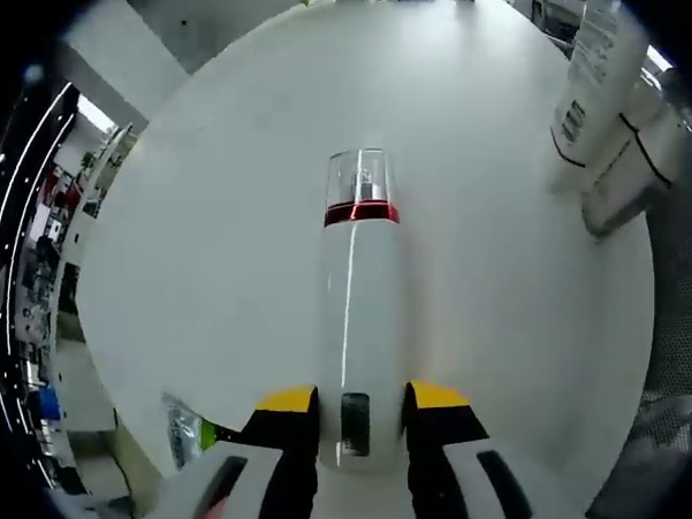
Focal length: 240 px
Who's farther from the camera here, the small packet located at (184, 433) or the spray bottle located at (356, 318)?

small packet

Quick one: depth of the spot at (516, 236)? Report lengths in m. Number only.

0.123

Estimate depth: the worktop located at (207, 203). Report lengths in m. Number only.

0.217

